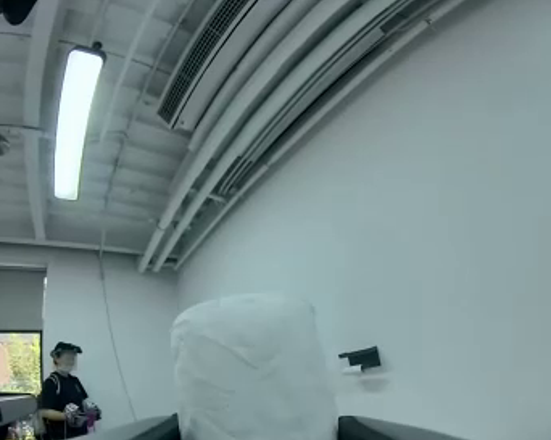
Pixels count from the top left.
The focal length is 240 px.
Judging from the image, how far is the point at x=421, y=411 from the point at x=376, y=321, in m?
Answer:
That's roughly 0.479 metres.
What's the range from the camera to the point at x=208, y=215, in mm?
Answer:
Somewhere near 2603 millimetres.
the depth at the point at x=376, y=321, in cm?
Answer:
It's roughly 107.9 centimetres from the lens.
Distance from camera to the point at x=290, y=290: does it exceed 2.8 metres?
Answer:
nope
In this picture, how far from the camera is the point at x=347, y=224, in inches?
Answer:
The depth is 53.7 inches.
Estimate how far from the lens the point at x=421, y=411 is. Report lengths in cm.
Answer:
77.0 centimetres.
